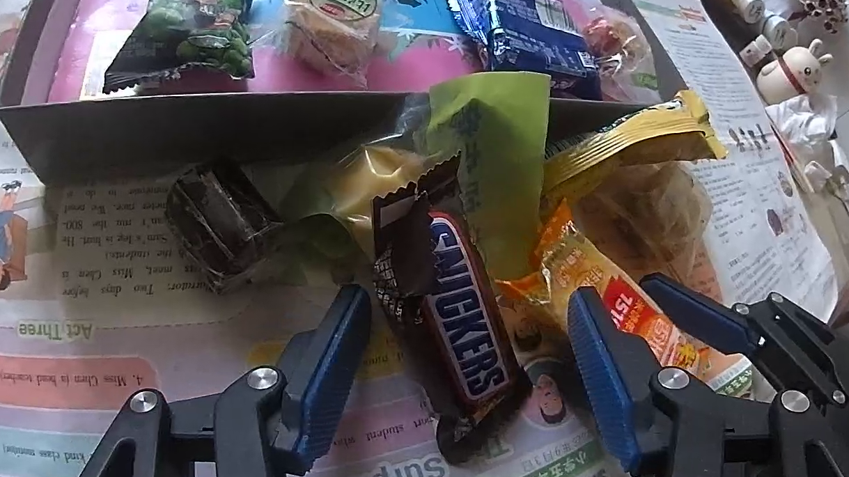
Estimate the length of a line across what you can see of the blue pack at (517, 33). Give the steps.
Real size ≈ 7.4 cm
Edge pixels: (448, 8), (596, 62)
Size in the image = √((596 − 448)² + (62 − 8)²) = 158 px
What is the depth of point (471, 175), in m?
0.136
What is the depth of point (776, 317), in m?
0.152
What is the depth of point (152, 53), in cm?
9.9
